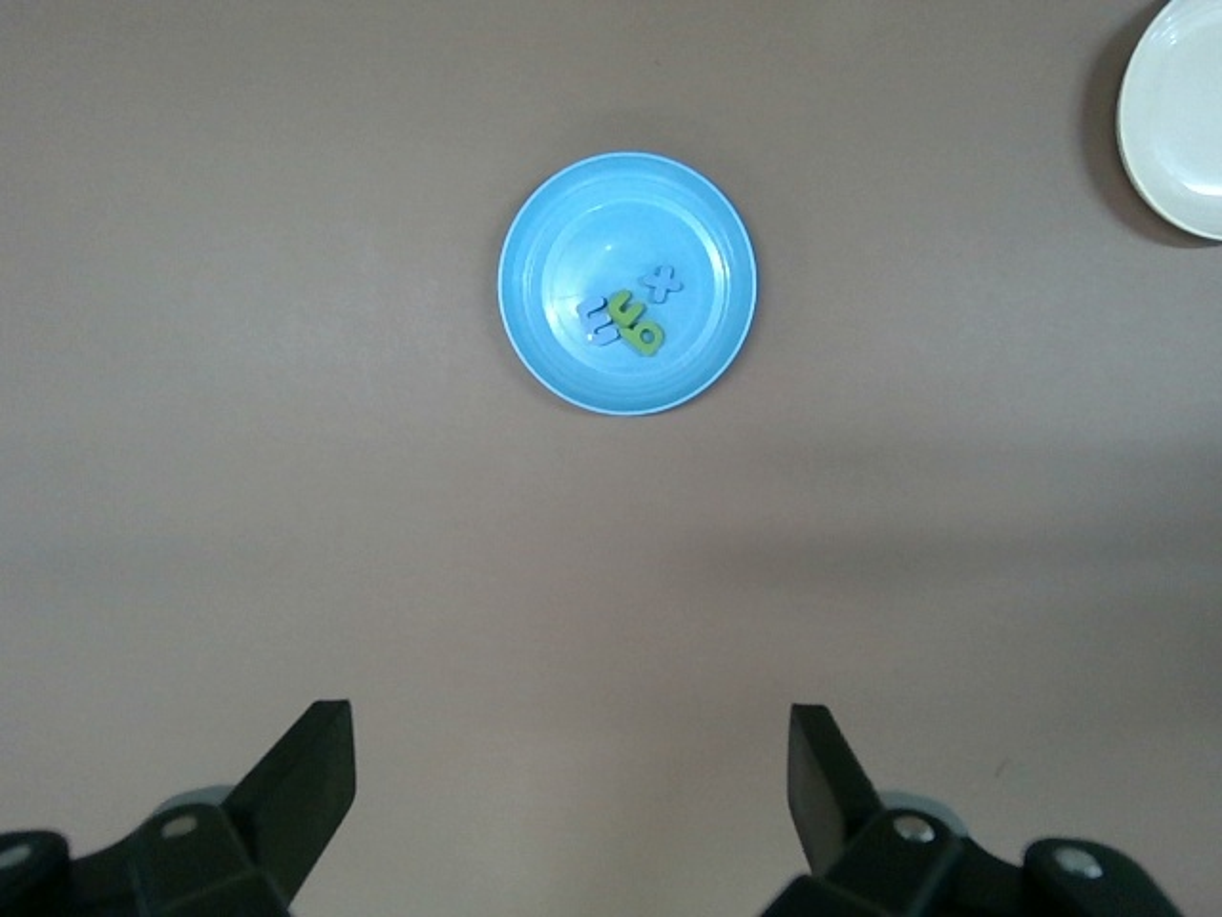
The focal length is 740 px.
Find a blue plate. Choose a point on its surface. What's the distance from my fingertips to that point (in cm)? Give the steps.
Where the fingertips would meet: pixel (570, 746), depth ≈ 16.4 cm
Blue plate: pixel (625, 258), depth ≈ 58.7 cm
Forward = object depth − fingertip depth = 58.7 − 16.4 = 42.3 cm
Right of the fingertips ≈ 1.7 cm
Down from the fingertips ≈ -22.7 cm
Distance = √(forward² + right² + down²) = √(42.3² + 1.7² + (-22.7)²) = 48.0 cm
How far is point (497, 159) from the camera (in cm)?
58.4
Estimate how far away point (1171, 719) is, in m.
0.63
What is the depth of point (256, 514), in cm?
62.0
